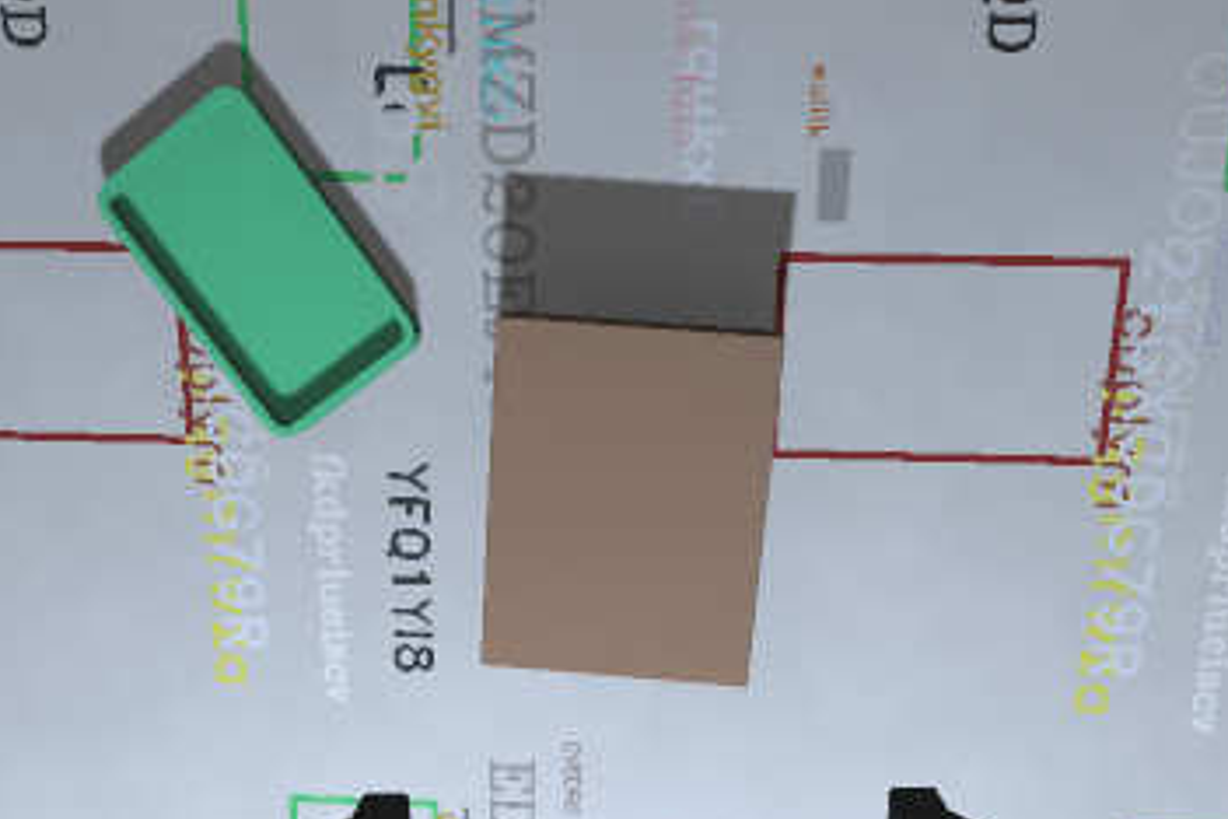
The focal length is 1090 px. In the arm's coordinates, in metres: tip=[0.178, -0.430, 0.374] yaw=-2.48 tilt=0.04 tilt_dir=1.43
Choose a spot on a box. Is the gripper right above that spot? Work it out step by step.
Box: at (627, 495)
Spot straight below the gripper: (659, 463)
Gap right in the picture ≈ -0.013 m
Gap up in the picture ≈ -0.012 m
Picture right, in the arm's axes = (cos(yaw), sin(yaw)) = (cos(-2.48), sin(-2.48)) = (-0.789, -0.614)
Picture up, in the arm's axes = (-sin(yaw), cos(yaw)) = (0.614, -0.789)
Move = gap right × picture right + gap up × picture up = -0.013 × (-0.789, -0.614) + (-0.012) × (0.614, -0.789) = (0.003, 0.017) m
Target = tip + move = (0.178, -0.430) + (0.003, 0.017) = (0.181, -0.413) m
Length of the move = √(0.003² + 0.017²) = 0.017 m
Lined up (within 0.02 m)? 0.017 < 0.02, so yes
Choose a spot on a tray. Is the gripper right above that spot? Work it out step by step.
Tray: at (260, 264)
Spot straight below the gripper: (659, 463)
Gap right in the picture ≈ -0.162 m
Gap up in the picture ≈ 0.078 m
Picture right, in the arm's axes = (cos(yaw), sin(yaw)) = (cos(-2.48), sin(-2.48)) = (-0.789, -0.614)
Picture up, in the arm's axes = (-sin(yaw), cos(yaw)) = (0.614, -0.789)
Move = gap right × picture right + gap up × picture up = -0.162 × (-0.789, -0.614) + 0.078 × (0.614, -0.789) = (0.176, 0.038) m
Target = tip + move = (0.178, -0.430) + (0.176, 0.038) = (0.354, -0.392) m
Length of the move = √(0.176² + 0.038²) = 0.180 m
Lined up (within 0.02 m)? 0.180 ≥ 0.02, so no
